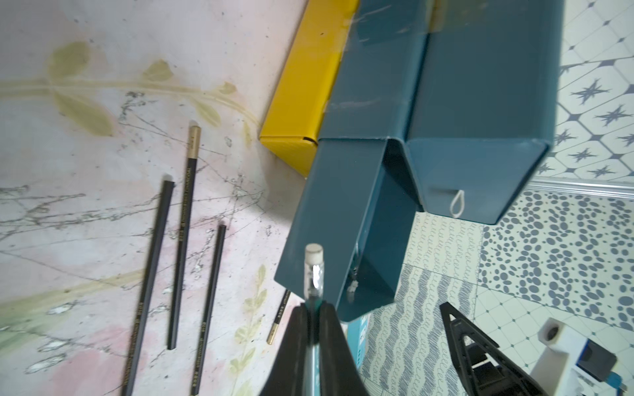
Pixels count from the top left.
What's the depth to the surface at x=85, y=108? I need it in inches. 5.3 inches
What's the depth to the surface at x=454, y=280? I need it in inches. 27.7 inches
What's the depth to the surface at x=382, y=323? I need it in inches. 29.3 inches
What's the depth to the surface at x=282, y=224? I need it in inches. 11.7 inches
